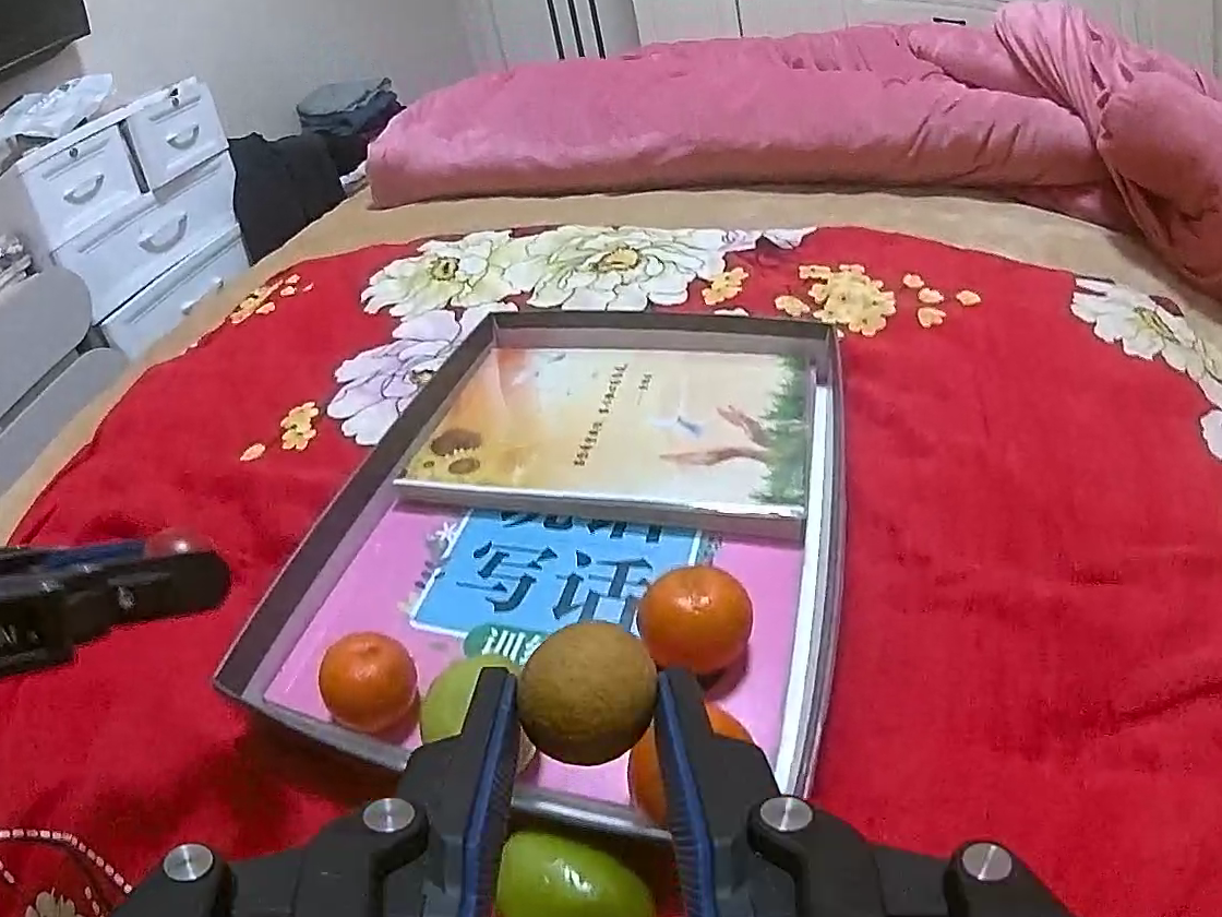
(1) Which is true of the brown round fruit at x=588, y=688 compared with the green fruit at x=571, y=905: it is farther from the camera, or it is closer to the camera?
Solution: closer
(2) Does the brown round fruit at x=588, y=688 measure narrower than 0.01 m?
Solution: No
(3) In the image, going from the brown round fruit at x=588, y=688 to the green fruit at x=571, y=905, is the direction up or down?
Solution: down
